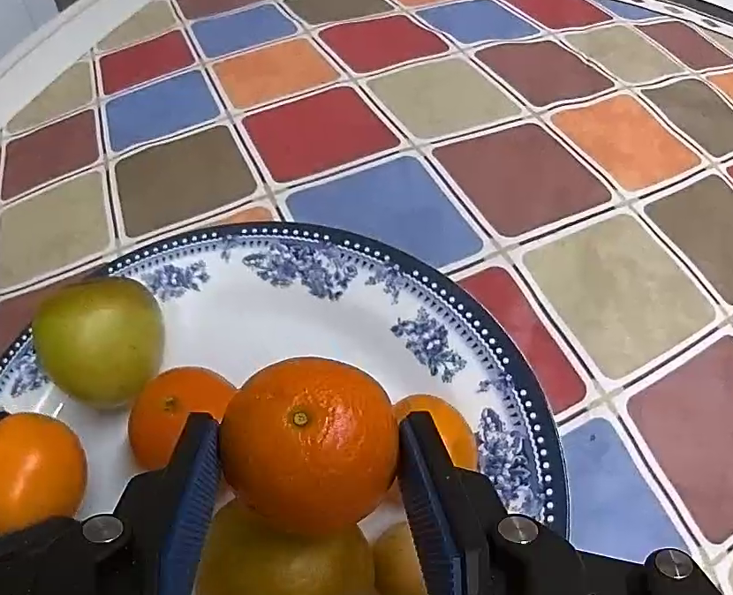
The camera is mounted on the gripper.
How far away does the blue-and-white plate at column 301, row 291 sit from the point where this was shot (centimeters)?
20.7 cm
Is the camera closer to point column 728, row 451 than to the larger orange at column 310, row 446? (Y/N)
N
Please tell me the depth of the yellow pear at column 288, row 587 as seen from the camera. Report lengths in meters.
0.111 m
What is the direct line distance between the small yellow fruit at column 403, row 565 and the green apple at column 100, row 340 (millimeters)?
114 mm
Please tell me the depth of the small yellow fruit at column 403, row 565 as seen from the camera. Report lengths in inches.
5.3 in
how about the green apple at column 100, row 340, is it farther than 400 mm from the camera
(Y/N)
N
